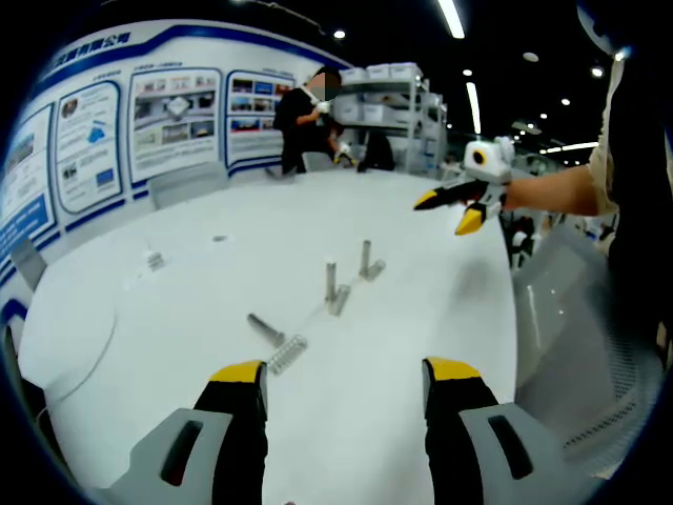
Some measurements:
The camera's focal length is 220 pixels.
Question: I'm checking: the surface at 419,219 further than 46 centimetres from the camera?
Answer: yes

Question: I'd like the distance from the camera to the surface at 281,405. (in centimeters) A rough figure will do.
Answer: I'd say 17 centimetres.

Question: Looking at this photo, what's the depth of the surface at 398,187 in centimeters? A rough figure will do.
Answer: Maybe 110 centimetres.

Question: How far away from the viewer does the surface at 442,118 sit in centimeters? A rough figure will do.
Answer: Approximately 280 centimetres.

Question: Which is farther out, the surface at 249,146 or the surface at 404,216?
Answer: The surface at 249,146 lies farther out.

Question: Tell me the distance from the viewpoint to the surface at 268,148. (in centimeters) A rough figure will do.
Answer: 230 centimetres or so.

